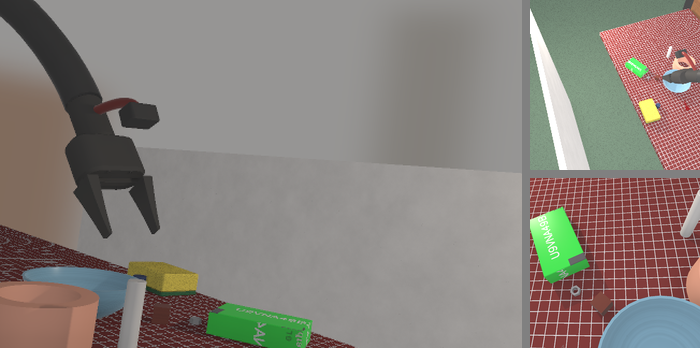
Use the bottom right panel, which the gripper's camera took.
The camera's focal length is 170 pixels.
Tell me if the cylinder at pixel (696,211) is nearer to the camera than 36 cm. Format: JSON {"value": true}
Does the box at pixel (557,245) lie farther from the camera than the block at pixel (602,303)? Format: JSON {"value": true}
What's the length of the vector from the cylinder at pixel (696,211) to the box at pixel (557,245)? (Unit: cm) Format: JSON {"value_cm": 19.5}
